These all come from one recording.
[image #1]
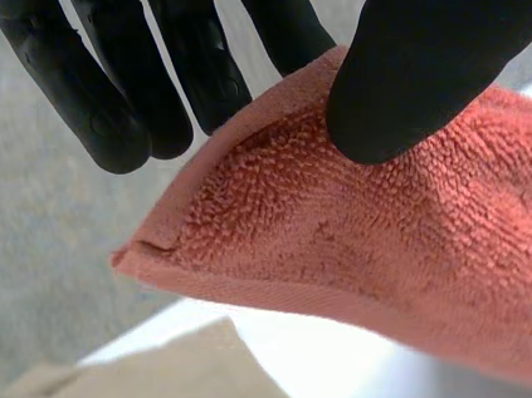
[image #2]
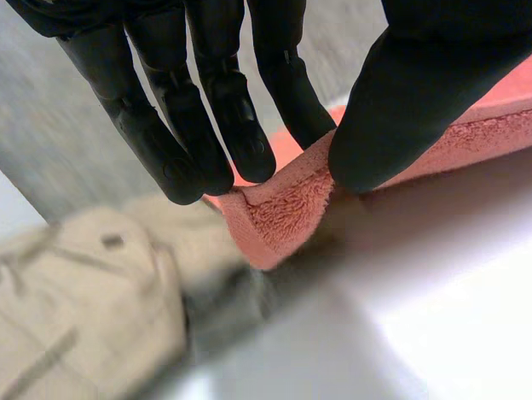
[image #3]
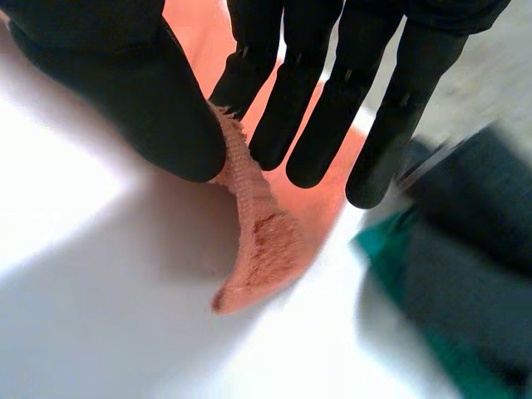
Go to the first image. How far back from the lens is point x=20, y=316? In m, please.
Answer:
0.630 metres
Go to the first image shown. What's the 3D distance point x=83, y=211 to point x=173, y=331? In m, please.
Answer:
0.190 metres
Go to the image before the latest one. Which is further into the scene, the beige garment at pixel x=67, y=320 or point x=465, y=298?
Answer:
the beige garment at pixel x=67, y=320
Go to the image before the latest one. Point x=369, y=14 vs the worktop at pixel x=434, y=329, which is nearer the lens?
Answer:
the worktop at pixel x=434, y=329
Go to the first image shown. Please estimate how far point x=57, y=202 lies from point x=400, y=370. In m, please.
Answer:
0.444 metres
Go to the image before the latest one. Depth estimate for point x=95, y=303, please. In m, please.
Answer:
0.241 metres
